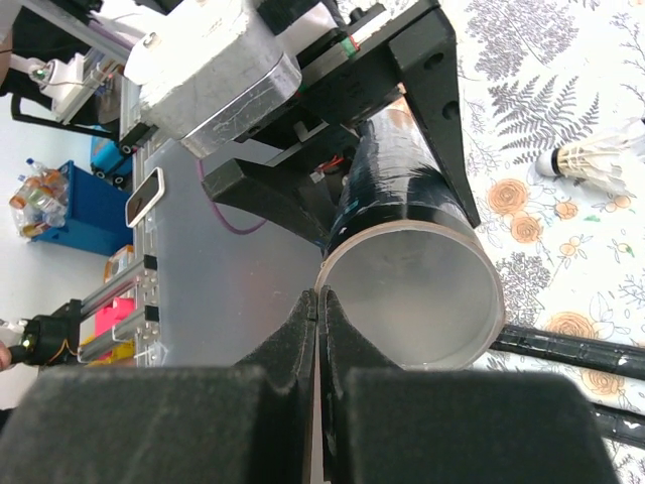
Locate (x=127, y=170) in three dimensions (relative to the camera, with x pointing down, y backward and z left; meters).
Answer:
(-0.512, -2.669, 1.325)

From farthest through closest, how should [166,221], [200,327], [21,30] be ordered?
[21,30], [166,221], [200,327]

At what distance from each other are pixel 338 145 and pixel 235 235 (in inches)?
18.46

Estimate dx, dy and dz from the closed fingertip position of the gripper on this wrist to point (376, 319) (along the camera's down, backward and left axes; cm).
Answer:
(0.9, -0.3, -2.2)

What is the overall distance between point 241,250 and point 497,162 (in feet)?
1.32

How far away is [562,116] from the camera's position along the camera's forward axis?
39.9 cm

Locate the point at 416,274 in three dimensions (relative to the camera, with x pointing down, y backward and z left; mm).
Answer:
(11, -149, -35)

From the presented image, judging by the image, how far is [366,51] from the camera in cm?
14.6

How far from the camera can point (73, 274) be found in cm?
220.0

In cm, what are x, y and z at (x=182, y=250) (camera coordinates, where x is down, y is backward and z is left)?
(0.8, -75.2, 26.6)

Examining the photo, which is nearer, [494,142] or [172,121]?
[172,121]

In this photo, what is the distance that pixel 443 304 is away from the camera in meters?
0.15

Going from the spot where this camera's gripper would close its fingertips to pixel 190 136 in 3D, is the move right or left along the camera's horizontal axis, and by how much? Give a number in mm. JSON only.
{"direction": "left", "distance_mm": 36}

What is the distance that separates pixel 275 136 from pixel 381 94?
5.8 cm

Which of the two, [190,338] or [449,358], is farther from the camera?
[190,338]

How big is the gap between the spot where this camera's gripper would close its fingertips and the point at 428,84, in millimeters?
95

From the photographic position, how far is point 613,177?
32.1cm

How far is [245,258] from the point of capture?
636mm

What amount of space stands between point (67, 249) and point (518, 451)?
263.9cm

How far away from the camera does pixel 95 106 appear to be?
4.595ft

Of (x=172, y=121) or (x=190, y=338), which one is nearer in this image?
(x=172, y=121)

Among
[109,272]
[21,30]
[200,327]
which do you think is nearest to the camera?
[200,327]

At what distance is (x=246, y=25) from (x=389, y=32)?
0.220ft

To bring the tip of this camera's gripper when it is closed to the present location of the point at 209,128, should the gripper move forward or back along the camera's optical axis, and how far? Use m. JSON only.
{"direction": "back", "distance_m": 0.037}

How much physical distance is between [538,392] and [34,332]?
3.404 feet

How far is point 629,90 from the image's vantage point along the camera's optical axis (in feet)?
1.21

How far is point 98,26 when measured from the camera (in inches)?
23.91
